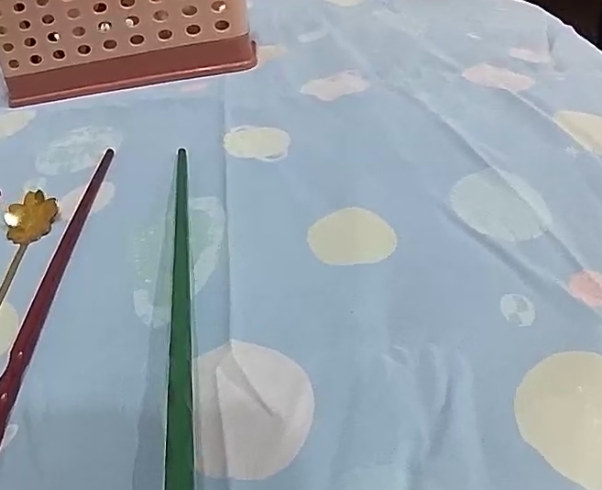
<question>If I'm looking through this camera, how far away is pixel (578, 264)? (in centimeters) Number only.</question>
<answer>20.5</answer>
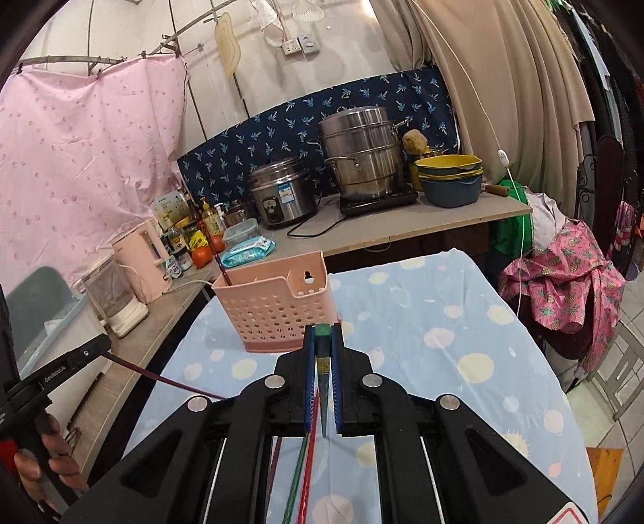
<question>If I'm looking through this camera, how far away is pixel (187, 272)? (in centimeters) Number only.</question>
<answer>91.0</answer>
